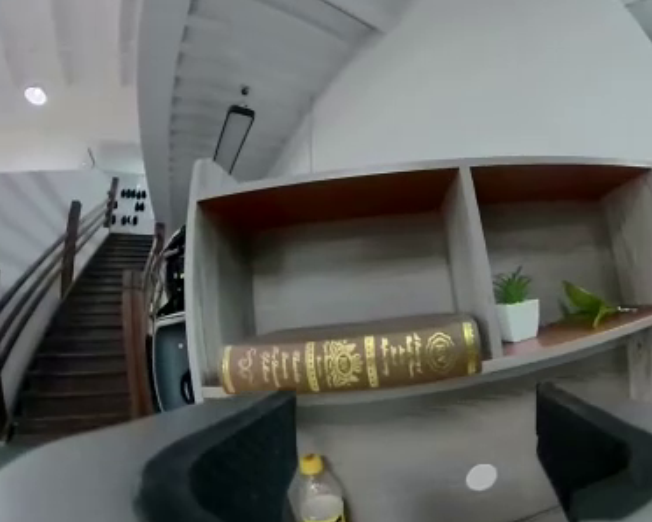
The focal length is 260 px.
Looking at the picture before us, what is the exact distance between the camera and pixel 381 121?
129.5 centimetres

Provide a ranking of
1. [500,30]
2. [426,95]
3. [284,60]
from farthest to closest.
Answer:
1. [284,60]
2. [426,95]
3. [500,30]

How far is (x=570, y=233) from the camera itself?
0.996ft

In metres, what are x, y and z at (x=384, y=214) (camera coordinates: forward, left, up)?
(0.384, -0.085, 0.070)

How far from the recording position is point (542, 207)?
1.060ft

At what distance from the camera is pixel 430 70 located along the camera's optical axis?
3.217ft

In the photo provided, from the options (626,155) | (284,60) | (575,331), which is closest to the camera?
(575,331)

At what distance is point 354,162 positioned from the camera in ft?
4.91

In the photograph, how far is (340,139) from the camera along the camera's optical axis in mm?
1667

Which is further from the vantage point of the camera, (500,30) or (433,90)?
(433,90)

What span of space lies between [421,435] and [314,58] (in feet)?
7.39

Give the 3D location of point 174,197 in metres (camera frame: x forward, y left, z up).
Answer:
(3.681, 2.150, 0.864)

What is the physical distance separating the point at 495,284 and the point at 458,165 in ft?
0.64

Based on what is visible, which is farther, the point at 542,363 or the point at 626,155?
the point at 626,155

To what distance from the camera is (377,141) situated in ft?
4.30

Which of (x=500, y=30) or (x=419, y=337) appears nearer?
(x=419, y=337)

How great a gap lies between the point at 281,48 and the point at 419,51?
1090 millimetres

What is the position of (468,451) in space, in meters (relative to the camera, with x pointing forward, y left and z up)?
(0.301, -0.191, -0.290)

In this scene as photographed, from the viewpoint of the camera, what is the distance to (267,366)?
0.22 m

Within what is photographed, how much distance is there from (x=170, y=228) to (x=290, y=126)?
9.692 feet

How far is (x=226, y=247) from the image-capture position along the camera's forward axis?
14.23 inches

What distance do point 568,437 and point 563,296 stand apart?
0.39 m

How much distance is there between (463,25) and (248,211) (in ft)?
4.06
